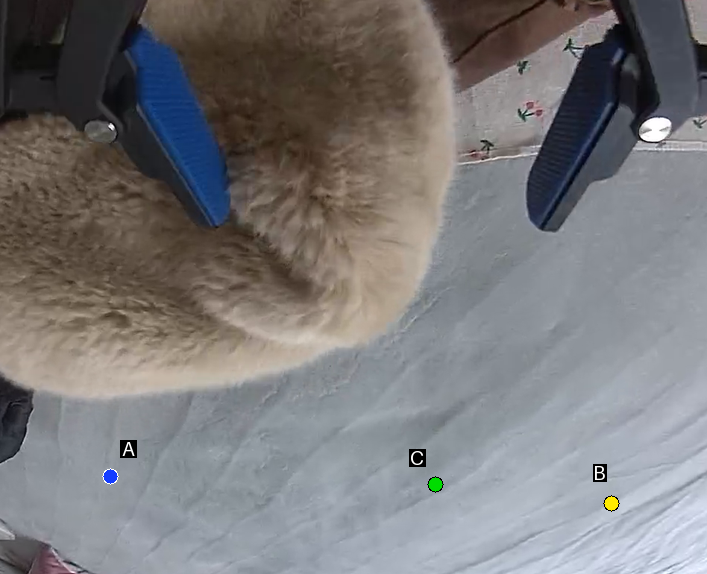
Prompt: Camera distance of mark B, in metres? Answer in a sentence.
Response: The distance from the camera to mark B is 0.378 meters.

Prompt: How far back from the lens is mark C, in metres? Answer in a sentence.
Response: The camera is separated from mark C by 0.382 meters.

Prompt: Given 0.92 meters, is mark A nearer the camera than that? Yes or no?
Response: Yes

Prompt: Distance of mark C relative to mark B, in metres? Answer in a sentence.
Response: Mark B and mark C are 0.196 meters apart.

